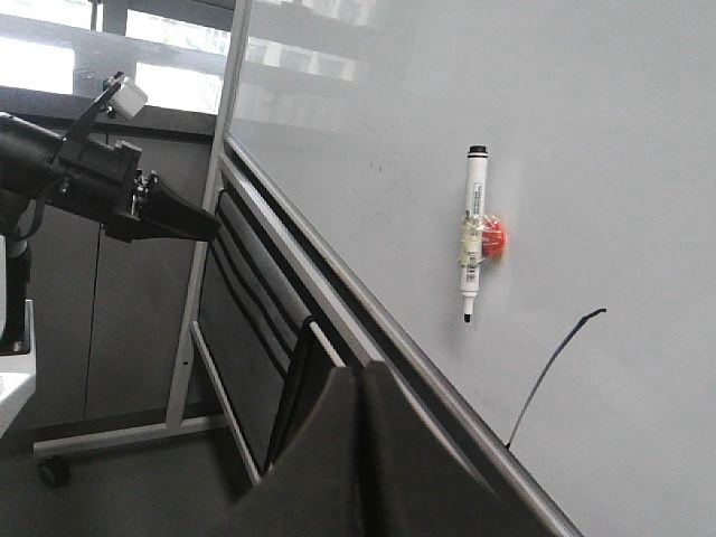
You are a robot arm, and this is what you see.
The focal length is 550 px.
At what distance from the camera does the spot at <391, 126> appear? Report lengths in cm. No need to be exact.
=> Somewhere near 54 cm.
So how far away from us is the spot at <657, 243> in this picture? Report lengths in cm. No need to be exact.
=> Looks like 32 cm.
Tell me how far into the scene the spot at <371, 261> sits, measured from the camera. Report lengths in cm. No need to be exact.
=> That's 57 cm.
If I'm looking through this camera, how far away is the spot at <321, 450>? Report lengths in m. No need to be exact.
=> About 0.08 m.
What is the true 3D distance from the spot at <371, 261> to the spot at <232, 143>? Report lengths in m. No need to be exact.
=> That's roughly 0.47 m.
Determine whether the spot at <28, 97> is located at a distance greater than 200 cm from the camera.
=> No.
